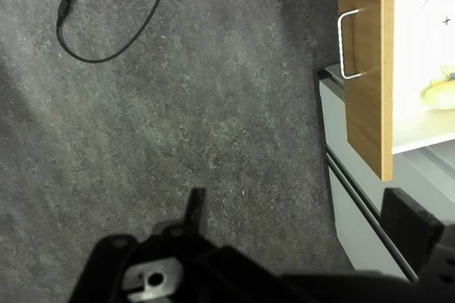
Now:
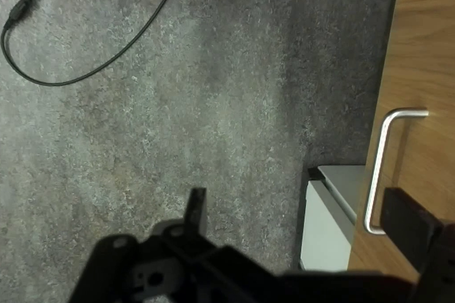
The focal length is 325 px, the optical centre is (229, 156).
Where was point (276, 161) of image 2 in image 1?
[290, 72]
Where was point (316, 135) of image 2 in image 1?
[318, 43]
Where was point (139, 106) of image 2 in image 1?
[172, 59]
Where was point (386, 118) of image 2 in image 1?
[339, 19]
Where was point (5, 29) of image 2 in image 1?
[58, 27]
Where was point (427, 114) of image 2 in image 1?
[357, 11]
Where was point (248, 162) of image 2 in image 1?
[268, 80]
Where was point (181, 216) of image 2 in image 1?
[226, 137]
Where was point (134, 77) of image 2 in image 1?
[163, 36]
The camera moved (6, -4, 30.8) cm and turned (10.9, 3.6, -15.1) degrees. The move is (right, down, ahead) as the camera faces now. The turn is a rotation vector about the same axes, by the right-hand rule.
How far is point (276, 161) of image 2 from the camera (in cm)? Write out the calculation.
Same point in image 1: (290, 72)
Lens distortion: small
With the camera's turn undone = (290, 72) rotated by (-10.9, -3.6, 15.1) degrees = (279, 151)
Parallax in y = 151 − 161 = -10 px
Pixels from centre = 151 − 156 = -5 px
Depth = (focal length × move down − pixels from centre × move ahead) / parallax = (325 × (-4) − (-5) × 30.8) / (-10) = (-1300 − (-154)) / (-10) = -1146 / (-10) = 114.6 cm
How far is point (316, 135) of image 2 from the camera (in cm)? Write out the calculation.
Same point in image 1: (318, 43)
Lens distortion: small
With the camera's turn undone = (318, 43) rotated by (-10.9, -3.6, 15.1) degrees = (310, 132)
Parallax in x = 310 − 316 = -6 px, too small to triangulate
Estimated depth ≈ 109.5 cm
